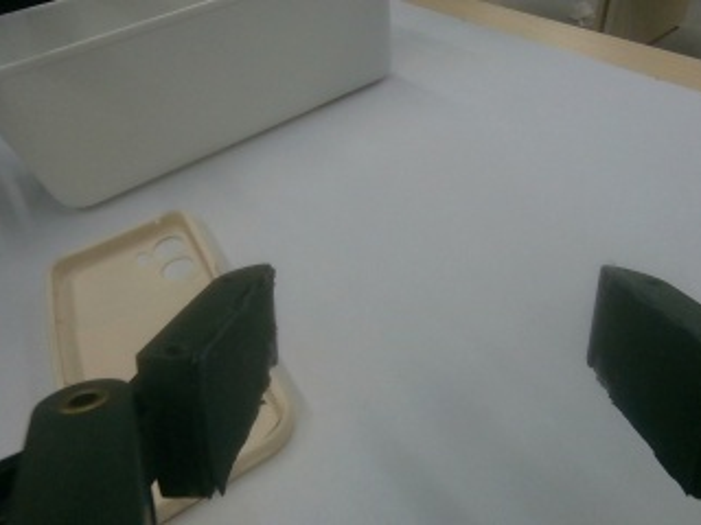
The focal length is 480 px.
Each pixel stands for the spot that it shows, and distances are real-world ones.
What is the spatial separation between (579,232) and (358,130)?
0.17 metres

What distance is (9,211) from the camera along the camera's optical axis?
0.33m

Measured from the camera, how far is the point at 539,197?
263 mm

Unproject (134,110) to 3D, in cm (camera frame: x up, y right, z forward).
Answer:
(9.1, -12.8, 29.5)

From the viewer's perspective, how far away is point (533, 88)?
34.6cm

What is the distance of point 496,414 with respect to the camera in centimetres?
18.3

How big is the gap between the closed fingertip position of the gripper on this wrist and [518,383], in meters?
0.10

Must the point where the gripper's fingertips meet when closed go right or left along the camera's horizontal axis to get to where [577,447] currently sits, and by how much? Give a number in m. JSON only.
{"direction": "right", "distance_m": 0.065}

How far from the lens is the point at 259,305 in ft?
0.28

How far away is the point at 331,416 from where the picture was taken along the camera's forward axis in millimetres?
194

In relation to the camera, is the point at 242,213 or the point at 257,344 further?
the point at 242,213

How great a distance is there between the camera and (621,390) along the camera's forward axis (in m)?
0.08

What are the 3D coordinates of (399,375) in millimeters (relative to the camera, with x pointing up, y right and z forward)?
(-48, 21, 202)

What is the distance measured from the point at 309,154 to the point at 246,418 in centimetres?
26.7

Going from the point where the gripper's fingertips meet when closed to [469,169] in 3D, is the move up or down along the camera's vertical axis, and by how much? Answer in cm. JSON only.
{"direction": "up", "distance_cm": 6.4}

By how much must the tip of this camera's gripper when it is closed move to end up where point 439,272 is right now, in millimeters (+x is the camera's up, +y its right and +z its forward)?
(1, 26, 126)

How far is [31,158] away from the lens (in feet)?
0.94

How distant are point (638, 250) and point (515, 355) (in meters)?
0.09

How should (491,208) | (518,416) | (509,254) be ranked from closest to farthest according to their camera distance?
(518,416) < (509,254) < (491,208)

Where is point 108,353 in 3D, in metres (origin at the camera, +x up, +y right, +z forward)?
(-0.043, -0.113, 0.234)

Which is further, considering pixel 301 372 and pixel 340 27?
pixel 340 27

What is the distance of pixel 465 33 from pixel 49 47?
13.14 inches

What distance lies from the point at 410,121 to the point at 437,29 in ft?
0.53

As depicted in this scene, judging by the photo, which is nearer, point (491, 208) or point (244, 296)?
point (244, 296)

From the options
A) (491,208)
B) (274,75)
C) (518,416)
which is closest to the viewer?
(518,416)

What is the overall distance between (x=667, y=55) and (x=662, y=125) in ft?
0.48

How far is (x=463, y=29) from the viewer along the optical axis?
1.422ft
